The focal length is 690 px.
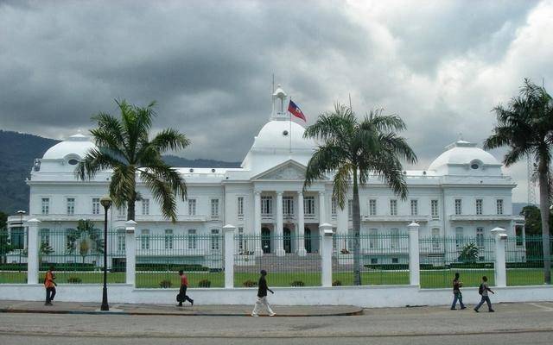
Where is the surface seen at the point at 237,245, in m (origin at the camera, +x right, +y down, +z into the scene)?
(-1.62, 3.00, 28.22)

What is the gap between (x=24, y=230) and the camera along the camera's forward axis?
2553cm

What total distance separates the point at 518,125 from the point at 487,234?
34.2 metres

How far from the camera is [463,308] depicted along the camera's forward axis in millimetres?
24250

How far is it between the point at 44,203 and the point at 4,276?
119 ft

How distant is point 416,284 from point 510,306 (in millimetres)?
3461

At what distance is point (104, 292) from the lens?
875 inches

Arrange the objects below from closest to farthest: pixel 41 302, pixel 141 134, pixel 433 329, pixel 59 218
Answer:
pixel 433 329 < pixel 41 302 < pixel 141 134 < pixel 59 218

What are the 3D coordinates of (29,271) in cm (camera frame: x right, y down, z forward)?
(-880, 353, 2448)

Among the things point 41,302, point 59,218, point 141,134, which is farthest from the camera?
point 59,218

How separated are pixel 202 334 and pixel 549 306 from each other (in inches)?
576

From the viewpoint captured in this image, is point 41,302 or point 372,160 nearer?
point 41,302

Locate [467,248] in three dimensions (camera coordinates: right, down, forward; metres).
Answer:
(7.77, 3.12, 27.97)

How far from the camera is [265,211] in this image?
201 ft

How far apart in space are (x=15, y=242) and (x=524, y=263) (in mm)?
19733

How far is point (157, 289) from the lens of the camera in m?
24.3

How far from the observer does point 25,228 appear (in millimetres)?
25750

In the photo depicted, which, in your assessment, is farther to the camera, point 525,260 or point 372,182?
point 372,182

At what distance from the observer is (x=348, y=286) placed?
24922mm

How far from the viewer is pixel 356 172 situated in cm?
3053

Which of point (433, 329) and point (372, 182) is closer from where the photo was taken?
point (433, 329)

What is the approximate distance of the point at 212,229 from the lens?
6200 cm

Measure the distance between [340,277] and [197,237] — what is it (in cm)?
666
